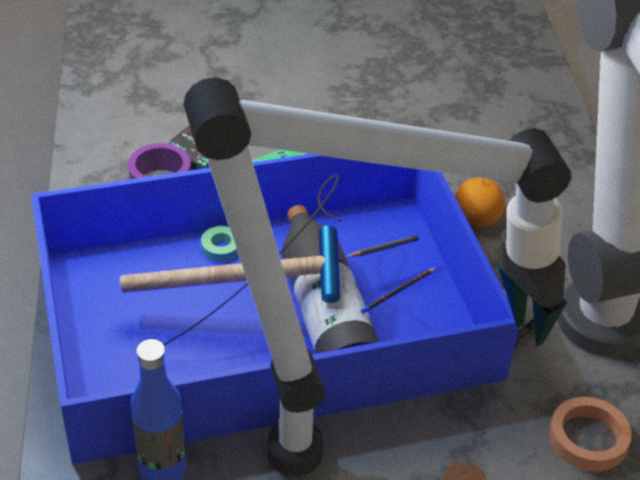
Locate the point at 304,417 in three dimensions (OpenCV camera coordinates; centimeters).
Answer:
(-1.9, 21.9, 144.8)

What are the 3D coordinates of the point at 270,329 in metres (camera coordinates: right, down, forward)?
(-0.056, 0.101, 1.326)

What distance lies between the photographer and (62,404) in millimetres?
1429

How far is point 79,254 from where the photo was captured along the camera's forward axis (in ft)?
5.851

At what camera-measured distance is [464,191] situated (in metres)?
1.826

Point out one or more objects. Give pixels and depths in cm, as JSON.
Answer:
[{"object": "hammer", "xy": [235, 272], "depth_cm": 162.7}]

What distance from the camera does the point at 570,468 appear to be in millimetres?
1530

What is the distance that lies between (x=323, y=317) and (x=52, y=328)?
1.180 feet

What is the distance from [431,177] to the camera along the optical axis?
179.3 cm

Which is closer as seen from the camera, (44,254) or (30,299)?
(44,254)

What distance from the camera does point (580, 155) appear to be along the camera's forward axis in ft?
6.560

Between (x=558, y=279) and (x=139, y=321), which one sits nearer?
(x=558, y=279)

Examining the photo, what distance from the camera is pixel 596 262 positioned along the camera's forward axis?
1580 mm

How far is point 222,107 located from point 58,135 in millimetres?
969

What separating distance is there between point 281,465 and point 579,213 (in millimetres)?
696

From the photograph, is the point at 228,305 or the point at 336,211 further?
the point at 336,211

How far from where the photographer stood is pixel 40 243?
163.1 cm

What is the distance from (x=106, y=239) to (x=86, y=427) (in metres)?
0.401
